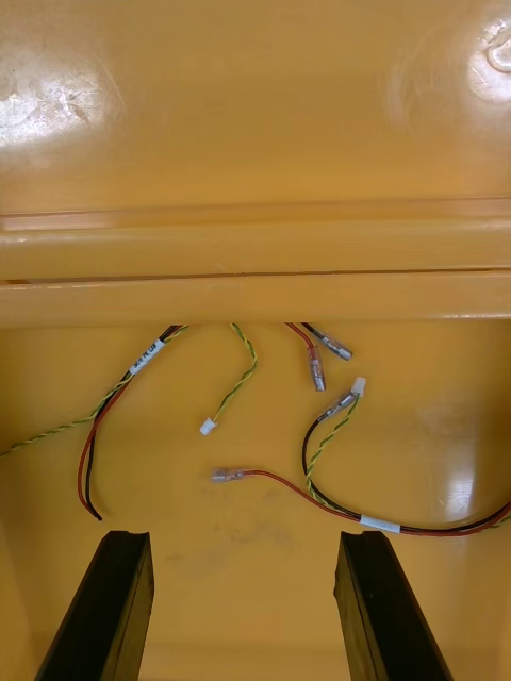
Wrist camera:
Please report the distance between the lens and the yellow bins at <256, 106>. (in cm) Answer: ~17.3 cm
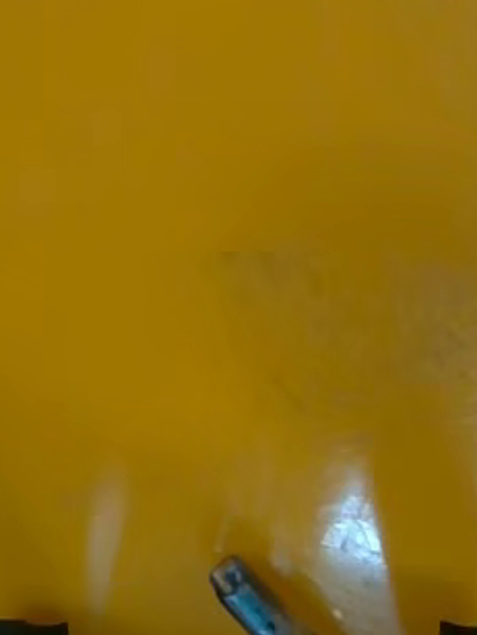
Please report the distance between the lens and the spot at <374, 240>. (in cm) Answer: ~8.2 cm
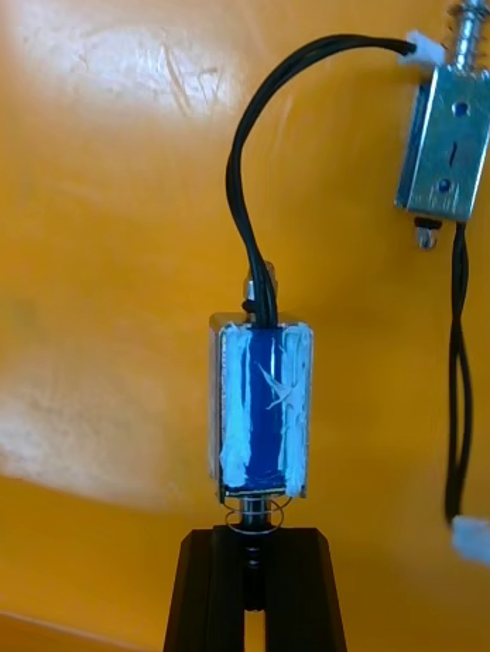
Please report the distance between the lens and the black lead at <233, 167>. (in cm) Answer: ~12.5 cm
